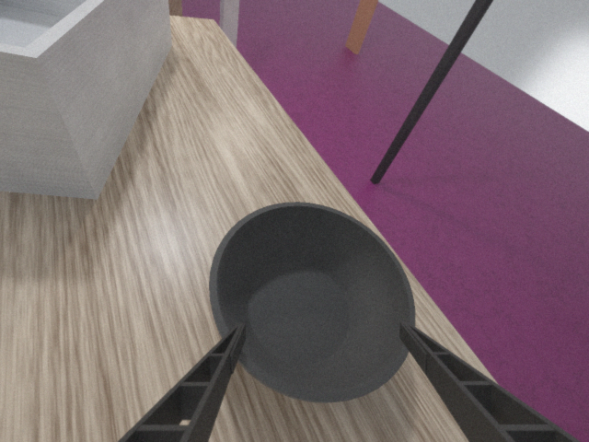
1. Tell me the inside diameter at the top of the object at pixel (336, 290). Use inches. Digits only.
5
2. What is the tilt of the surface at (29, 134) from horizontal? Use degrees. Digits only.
90
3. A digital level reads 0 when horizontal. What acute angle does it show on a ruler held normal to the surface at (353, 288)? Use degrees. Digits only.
40
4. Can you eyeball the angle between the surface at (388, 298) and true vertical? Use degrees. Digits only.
20
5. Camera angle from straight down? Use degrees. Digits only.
42
